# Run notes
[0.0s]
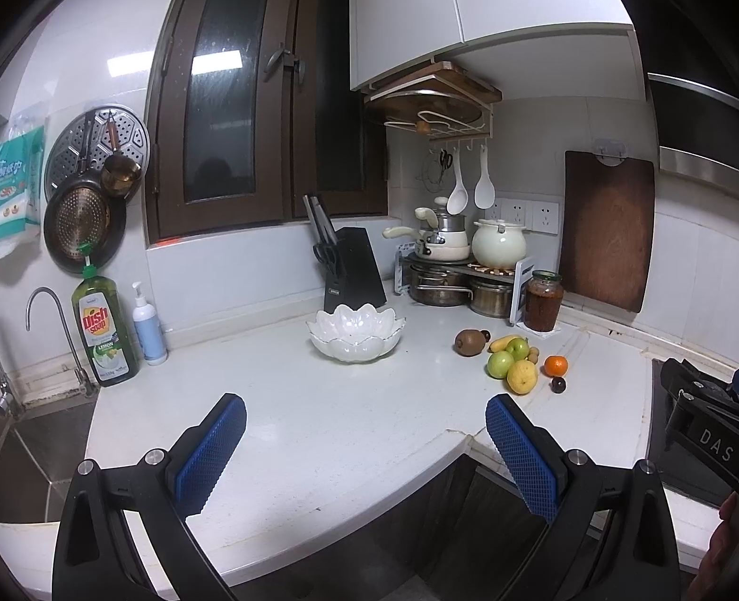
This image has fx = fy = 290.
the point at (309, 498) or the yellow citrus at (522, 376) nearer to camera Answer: point at (309, 498)
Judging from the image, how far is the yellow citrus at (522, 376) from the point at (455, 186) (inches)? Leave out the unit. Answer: 24.5
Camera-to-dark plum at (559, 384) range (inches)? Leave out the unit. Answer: 16.1
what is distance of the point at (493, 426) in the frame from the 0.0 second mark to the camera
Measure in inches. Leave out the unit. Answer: 3.9
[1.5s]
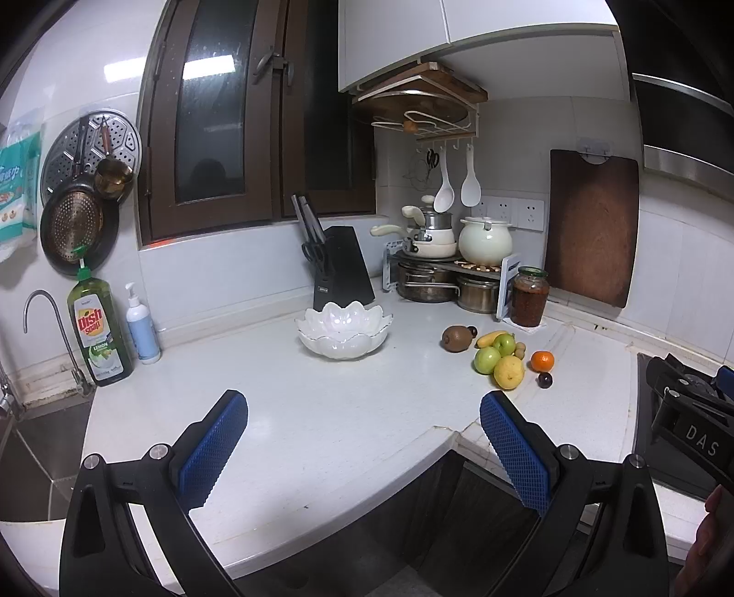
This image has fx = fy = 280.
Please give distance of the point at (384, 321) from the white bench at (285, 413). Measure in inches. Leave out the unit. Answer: 11.2
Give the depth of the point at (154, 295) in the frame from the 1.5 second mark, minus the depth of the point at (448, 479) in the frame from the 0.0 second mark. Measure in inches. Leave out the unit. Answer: 6.5
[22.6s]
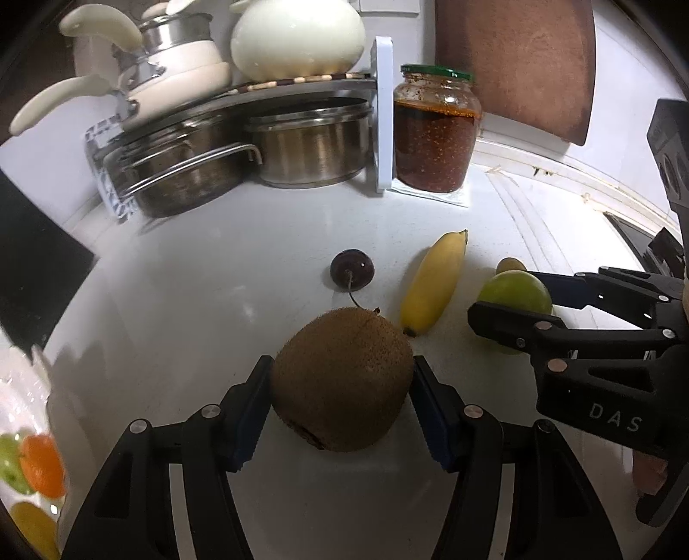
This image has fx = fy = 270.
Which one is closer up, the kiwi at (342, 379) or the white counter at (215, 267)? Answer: kiwi
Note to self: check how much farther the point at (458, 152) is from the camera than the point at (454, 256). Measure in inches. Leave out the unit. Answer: 2.9
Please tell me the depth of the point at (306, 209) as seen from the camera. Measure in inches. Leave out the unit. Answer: 10.2
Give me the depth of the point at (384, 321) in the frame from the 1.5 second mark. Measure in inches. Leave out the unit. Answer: 23.1
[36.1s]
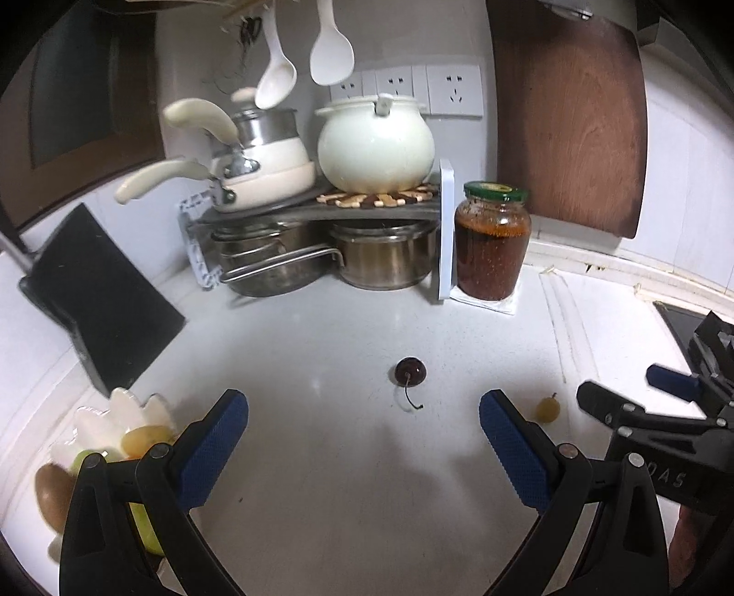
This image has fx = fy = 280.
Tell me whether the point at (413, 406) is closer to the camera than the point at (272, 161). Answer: yep
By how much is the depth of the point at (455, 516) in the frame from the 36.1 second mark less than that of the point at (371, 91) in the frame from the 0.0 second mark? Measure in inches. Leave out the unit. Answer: 21.5
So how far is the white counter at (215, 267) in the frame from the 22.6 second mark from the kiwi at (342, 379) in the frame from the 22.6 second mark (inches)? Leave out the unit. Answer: 6.7
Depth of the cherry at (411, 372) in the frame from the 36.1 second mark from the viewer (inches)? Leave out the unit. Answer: 9.6
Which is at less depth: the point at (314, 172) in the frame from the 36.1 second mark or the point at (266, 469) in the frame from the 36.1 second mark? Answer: point at (266, 469) in the frame from the 36.1 second mark
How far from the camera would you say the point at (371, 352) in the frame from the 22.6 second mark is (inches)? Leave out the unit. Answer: 3.6
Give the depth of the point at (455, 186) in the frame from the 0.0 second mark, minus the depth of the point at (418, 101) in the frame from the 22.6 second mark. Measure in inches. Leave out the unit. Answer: 24.3
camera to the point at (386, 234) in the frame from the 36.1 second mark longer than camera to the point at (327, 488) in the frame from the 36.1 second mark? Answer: yep
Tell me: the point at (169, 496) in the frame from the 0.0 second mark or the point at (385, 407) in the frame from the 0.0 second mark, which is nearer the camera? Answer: point at (169, 496) in the frame from the 0.0 second mark
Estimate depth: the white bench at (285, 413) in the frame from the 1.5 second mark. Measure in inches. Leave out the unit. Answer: 15.5
